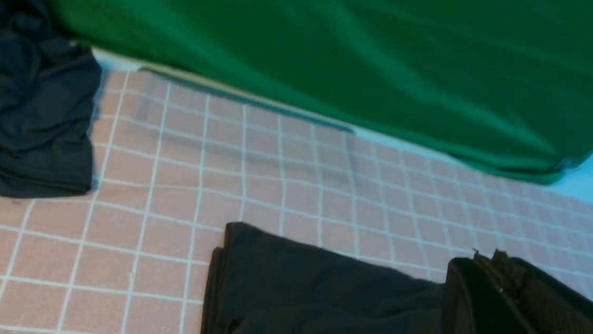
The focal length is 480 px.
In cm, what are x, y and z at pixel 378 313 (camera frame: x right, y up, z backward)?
(8.5, -15.1, -48.9)

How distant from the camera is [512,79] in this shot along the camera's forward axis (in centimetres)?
66.3

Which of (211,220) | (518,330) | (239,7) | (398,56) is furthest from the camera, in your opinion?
(398,56)

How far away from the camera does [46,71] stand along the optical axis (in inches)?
19.91

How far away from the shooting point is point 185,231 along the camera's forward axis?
0.476 metres

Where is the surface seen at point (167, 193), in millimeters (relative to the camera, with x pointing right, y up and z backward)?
(-133, -27, -495)

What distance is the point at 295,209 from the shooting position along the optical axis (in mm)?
552

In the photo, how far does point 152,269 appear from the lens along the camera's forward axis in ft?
1.439

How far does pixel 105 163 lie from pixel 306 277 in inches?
9.25

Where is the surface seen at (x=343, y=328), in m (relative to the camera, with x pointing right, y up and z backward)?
(0.043, -0.149, -0.439)

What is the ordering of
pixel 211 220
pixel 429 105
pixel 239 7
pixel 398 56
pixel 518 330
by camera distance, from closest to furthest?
pixel 518 330
pixel 211 220
pixel 239 7
pixel 398 56
pixel 429 105

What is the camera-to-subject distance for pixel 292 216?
0.543 metres

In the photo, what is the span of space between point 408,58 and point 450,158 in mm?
203

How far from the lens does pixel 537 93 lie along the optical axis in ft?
2.241

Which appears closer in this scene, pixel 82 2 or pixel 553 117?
pixel 82 2

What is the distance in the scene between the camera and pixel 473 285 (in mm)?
100

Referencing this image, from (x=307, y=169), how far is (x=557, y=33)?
0.365 m

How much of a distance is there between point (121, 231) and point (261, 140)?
8.42 inches

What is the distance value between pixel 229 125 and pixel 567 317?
52.7 cm

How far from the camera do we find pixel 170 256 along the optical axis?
454mm

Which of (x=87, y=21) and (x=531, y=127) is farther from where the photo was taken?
(x=531, y=127)

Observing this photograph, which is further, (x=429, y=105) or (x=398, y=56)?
(x=429, y=105)

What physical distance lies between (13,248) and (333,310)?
0.283m
